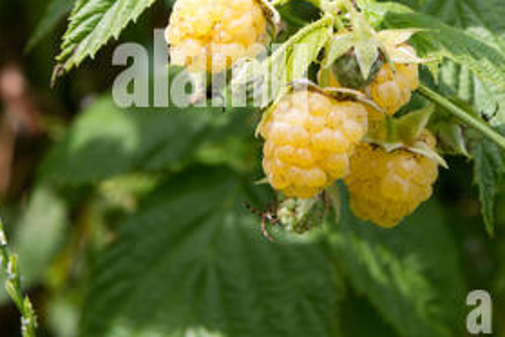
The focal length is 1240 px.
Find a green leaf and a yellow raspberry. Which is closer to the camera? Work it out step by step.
Green leaf: at (209, 278), depth ~ 31.4 cm
Yellow raspberry: at (310, 142), depth ~ 20.6 cm
Comparison: 20.6 < 31.4
Answer: yellow raspberry
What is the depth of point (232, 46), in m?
0.21
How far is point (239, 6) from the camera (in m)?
0.21
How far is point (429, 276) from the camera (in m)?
0.32
